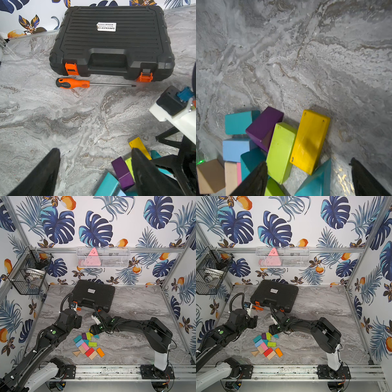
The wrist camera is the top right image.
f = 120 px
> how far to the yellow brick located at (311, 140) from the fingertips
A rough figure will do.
roughly 3 cm
